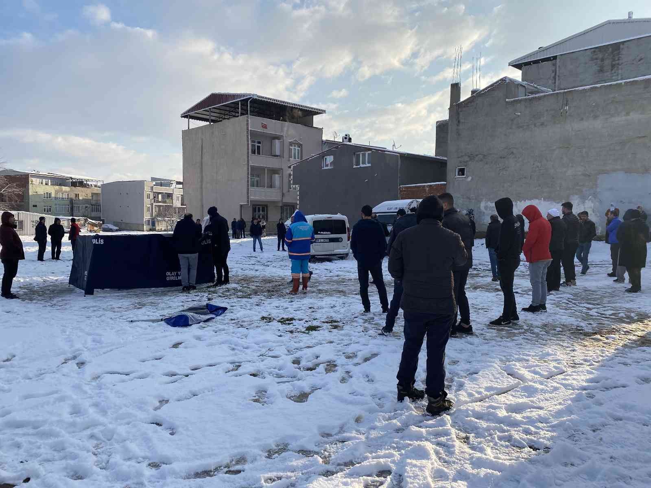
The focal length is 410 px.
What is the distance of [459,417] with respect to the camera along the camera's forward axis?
140 inches

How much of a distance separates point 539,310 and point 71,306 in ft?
29.3

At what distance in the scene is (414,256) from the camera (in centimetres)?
374

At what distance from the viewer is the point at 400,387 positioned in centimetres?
393

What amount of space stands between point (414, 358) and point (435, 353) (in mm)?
213

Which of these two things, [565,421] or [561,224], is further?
[561,224]

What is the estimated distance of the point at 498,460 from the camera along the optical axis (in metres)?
2.91

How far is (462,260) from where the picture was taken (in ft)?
12.0

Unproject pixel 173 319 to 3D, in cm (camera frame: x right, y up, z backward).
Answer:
(-250, -123, -679)

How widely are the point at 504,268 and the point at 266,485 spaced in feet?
16.8

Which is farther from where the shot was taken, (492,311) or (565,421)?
(492,311)

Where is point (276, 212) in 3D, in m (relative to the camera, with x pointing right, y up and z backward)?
(-5.13, 3.23, -42.88)

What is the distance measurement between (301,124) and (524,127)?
27759 mm

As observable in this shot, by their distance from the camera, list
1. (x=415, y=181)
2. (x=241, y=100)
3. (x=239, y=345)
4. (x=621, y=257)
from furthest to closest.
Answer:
(x=241, y=100) > (x=415, y=181) > (x=621, y=257) > (x=239, y=345)

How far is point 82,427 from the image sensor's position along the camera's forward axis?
3475 millimetres

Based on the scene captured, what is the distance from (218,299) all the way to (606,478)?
746 centimetres

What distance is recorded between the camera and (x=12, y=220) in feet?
29.6

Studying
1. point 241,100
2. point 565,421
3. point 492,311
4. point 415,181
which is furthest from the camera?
point 241,100

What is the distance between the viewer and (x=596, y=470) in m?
2.79

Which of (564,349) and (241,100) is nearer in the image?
(564,349)

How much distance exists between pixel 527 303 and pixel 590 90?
17130 millimetres

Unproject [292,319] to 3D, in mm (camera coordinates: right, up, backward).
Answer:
(-567, -1298, -7074)

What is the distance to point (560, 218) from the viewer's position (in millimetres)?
8578
